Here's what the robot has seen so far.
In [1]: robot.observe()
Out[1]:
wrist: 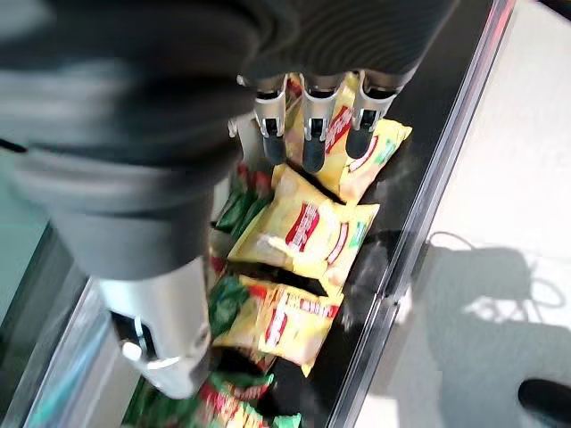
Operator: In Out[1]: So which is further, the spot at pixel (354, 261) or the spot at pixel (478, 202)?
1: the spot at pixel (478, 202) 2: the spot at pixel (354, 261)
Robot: 1
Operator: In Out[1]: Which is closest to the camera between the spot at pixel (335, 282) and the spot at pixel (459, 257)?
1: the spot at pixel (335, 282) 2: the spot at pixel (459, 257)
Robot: 1
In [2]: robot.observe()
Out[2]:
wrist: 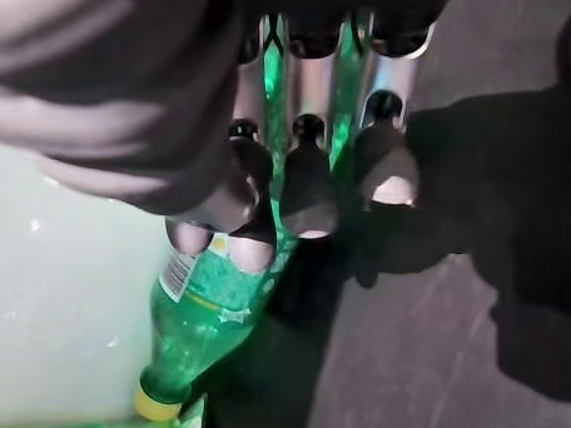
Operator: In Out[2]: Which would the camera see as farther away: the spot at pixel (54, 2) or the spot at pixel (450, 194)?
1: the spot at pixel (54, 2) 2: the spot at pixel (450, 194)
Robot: 2
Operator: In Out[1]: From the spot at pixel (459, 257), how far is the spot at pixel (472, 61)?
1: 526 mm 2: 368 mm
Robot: 2
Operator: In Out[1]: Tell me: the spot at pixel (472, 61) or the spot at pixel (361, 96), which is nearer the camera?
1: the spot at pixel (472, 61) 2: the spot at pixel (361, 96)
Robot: 2
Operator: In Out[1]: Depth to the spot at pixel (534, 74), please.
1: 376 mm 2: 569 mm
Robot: 2
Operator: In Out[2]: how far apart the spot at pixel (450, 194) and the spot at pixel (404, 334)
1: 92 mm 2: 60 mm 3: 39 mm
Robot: 2
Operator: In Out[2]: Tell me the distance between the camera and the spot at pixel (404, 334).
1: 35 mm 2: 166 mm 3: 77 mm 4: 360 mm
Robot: 2
